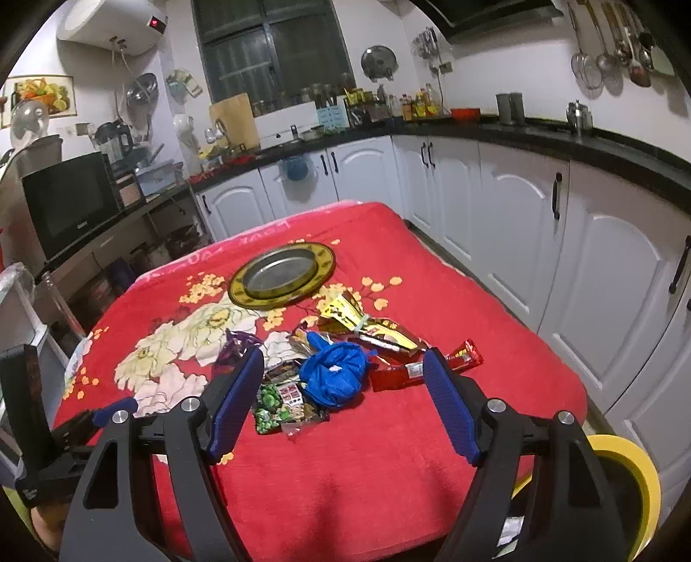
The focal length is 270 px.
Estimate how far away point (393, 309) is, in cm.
32.9
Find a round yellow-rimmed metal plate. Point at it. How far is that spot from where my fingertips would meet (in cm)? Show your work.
Where the fingertips would meet: at (345, 357), depth ≈ 12.9 cm
Round yellow-rimmed metal plate: at (308, 270), depth ≈ 41.9 cm
Ahead = object depth - fingertip depth = 41.9 - 12.9 = 29.0 cm
Right of the fingertips ≈ -5.7 cm
Down from the fingertips ≈ -5.8 cm
Distance = sqrt(ahead^2 + right^2 + down^2) = sqrt(29.0^2 + (-5.7)^2 + (-5.8)^2) = 30.1 cm
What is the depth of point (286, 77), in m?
1.63
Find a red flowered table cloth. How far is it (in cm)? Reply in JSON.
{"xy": [375, 483], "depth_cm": 16.7}
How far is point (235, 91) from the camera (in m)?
1.63
